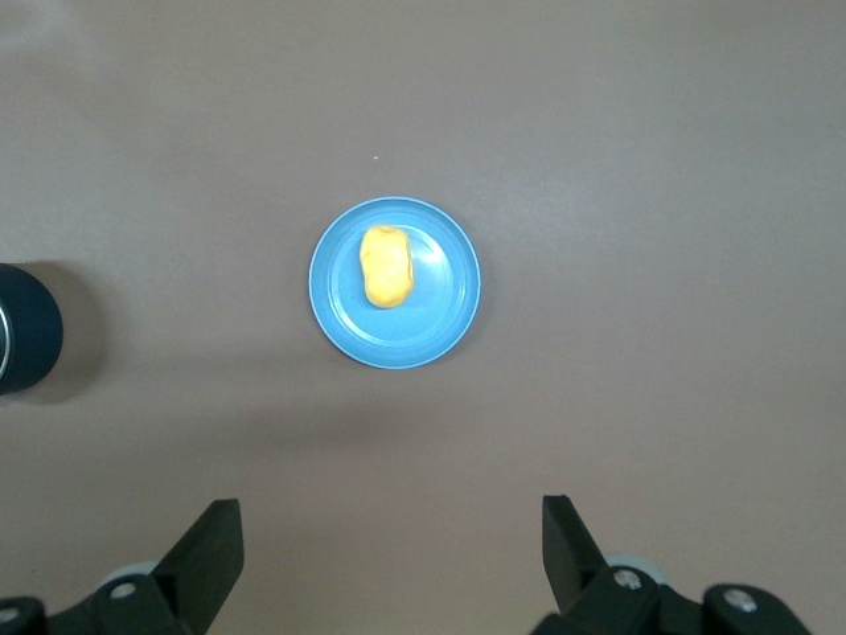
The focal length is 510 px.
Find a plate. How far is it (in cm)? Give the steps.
Position in the image: (406, 336)
Opposite edges: (309, 283), (480, 283)
Span in pixels = 480 − 309 = 171 px
Real span ≈ 19.6 cm
Depth = focal length × real span ÷ span in pixels = 510 × 19.6 ÷ 171 = 58.5 cm
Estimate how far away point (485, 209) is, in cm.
59.8
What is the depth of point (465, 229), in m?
0.601
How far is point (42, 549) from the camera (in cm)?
64.8
